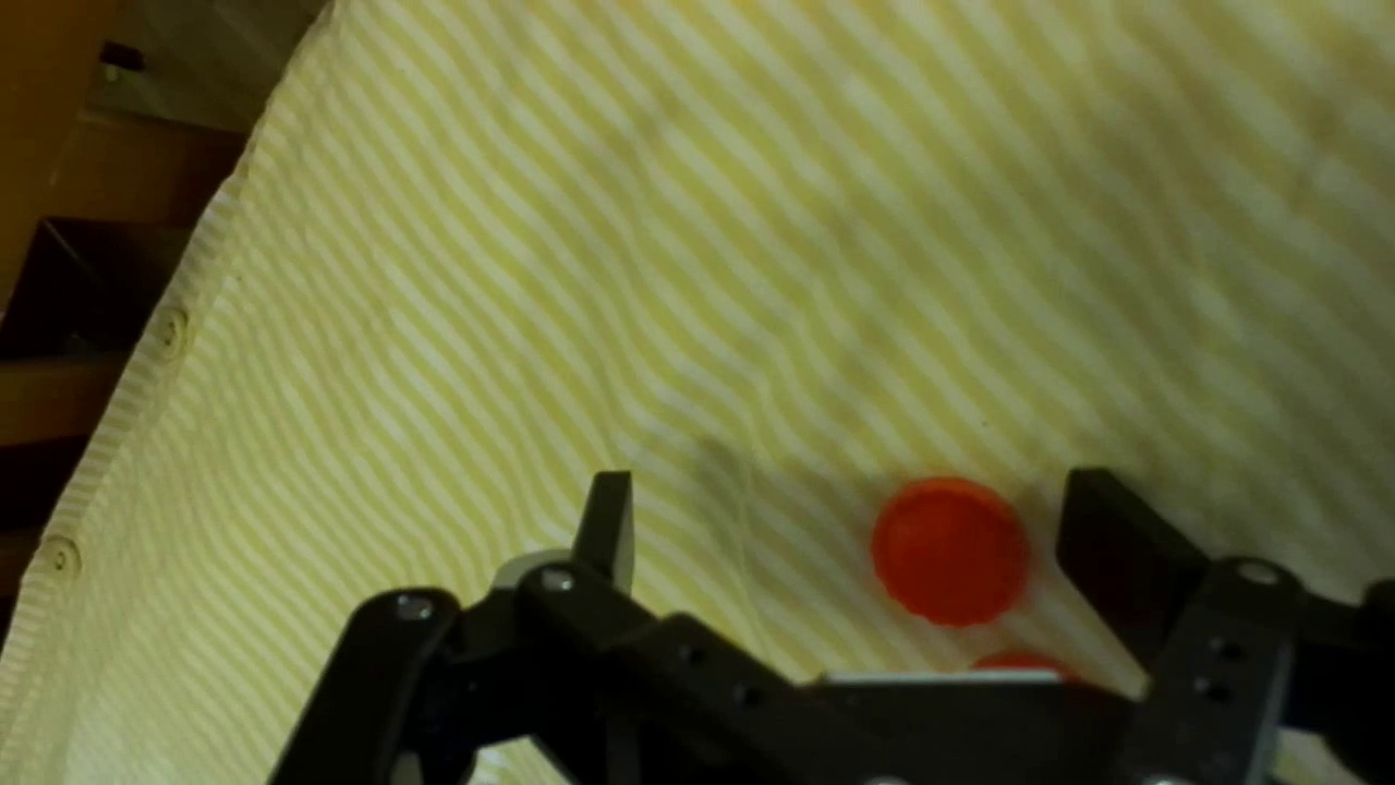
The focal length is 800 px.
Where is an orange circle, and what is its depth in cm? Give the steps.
Location: (951, 552)
Opposite edges: (871, 552), (1029, 552)
Apparent span = 1029 - 871 = 158 px
Real span ≈ 3.0 cm
Distance = focal length × real span / apparent span = 800 × 3.0 / 158 = 15.2 cm
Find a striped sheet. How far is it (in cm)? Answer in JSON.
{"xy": [787, 254], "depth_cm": 16.7}
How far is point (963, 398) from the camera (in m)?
0.157
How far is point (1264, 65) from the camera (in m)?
0.121
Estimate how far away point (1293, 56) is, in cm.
11.8
